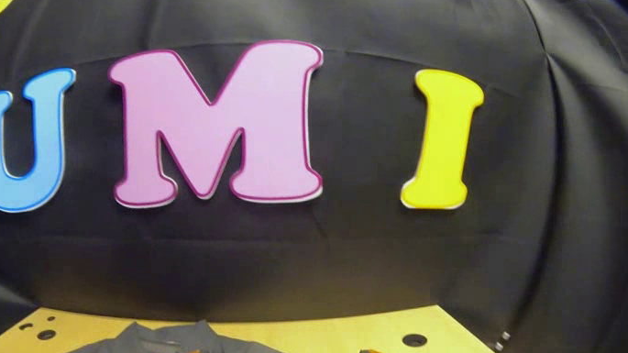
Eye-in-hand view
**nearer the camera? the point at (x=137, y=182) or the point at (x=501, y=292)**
point at (x=137, y=182)

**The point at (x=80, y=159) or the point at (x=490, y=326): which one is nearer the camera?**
point at (x=80, y=159)

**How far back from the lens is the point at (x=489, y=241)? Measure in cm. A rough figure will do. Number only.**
61

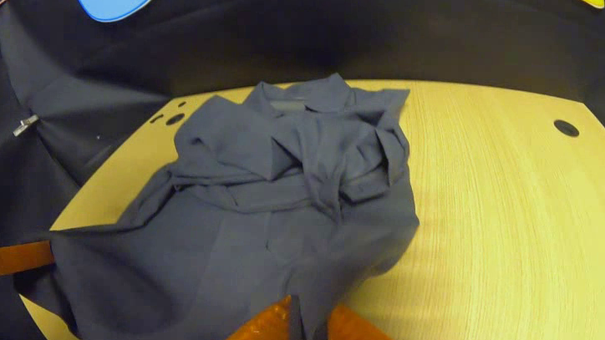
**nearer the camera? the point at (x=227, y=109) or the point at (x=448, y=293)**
point at (x=448, y=293)

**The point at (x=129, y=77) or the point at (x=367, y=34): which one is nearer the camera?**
point at (x=367, y=34)

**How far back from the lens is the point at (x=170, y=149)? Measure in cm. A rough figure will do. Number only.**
50

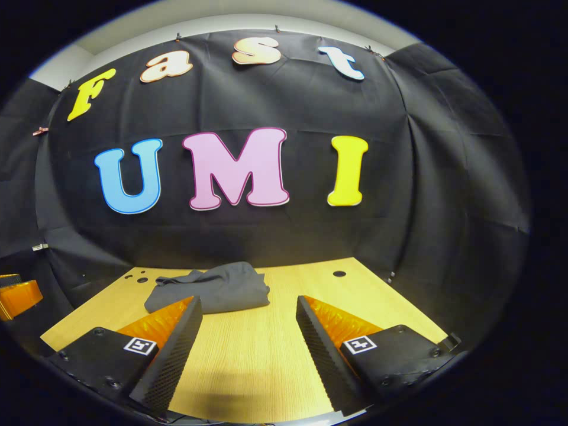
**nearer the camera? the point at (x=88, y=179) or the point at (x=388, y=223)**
point at (x=88, y=179)

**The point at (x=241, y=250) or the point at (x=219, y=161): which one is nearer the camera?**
point at (x=219, y=161)

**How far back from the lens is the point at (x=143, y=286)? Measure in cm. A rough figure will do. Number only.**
54

